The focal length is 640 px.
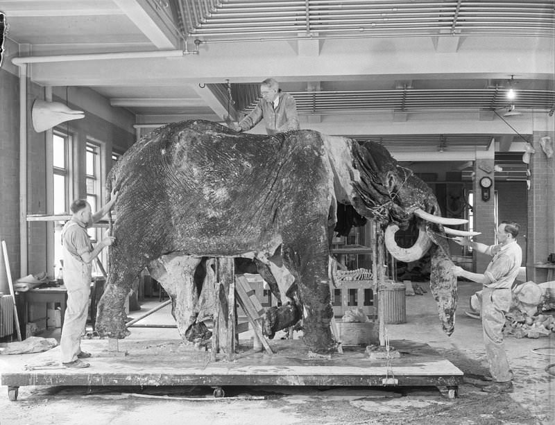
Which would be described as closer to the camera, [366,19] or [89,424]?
[89,424]

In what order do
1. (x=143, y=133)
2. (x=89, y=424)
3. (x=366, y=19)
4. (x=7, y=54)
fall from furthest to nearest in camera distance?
(x=143, y=133), (x=7, y=54), (x=366, y=19), (x=89, y=424)

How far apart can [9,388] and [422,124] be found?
34.0ft

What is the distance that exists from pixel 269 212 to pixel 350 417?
204 cm

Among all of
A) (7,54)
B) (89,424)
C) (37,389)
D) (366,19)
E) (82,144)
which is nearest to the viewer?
(89,424)

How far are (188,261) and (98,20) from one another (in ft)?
14.6

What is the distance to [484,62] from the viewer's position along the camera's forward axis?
29.7 feet

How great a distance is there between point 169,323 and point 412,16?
6.15 m

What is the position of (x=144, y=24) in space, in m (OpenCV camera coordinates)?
(-1.63, -2.31, 7.92)

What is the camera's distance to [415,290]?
50.2 feet

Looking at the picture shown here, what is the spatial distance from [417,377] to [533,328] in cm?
425

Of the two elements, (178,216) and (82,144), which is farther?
(82,144)

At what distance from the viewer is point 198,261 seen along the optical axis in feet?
21.6

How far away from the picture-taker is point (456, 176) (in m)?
22.1

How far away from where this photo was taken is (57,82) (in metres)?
10.2

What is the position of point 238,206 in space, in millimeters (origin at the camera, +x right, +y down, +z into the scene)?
(-368, -53, 6172)

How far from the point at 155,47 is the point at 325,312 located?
5691 mm

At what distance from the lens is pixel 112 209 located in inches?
261

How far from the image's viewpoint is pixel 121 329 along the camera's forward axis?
242 inches

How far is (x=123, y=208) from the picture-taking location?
6.24 m

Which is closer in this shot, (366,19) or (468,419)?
(468,419)

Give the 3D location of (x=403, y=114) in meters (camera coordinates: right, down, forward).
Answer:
(2.65, -2.06, 13.55)

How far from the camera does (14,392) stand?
5762 mm
